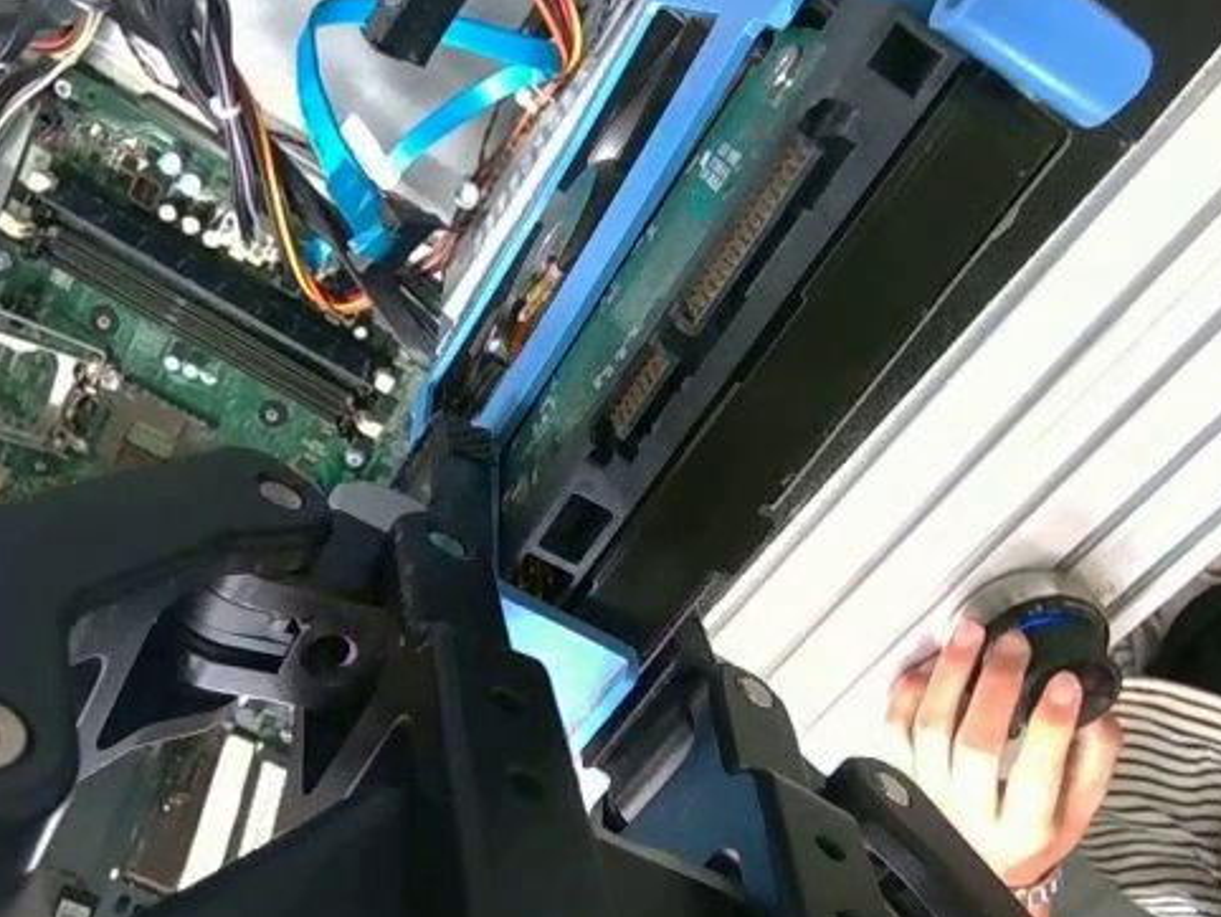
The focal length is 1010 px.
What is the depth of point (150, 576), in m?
0.089
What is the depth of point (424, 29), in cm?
20.3
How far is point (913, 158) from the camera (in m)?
0.102
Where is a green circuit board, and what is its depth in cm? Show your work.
Position in the image: (697, 219)
Opposite edges: (528, 503), (822, 41)
Apparent size = √((822 - 528)² + (503 - 41)²) = 548 px
Physical size ≈ 6.2 cm
Distance from the camera = focal length · physical size / apparent size = 1010 · 6.2 / 548 = 11.4 cm
